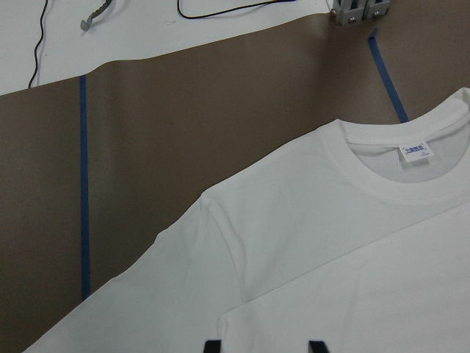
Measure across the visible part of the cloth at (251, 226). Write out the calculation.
True size ≈ 13.3 cm
Opposite edges: (225, 180), (283, 284)
Size in the image = √((283 − 225)² + (284 − 180)²) = 119 px
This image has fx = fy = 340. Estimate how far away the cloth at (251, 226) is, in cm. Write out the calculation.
Distance from the camera = focal length × true size / size in the image = 340 × 13.3 / 119 = 38.0 cm
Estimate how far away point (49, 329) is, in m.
0.368
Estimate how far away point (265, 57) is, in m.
0.460
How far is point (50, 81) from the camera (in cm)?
63.7
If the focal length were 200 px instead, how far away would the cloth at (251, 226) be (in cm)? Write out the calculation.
Distance from the camera = focal length × true size / size in the image = 200 × 13.3 / 119 = 22.4 cm
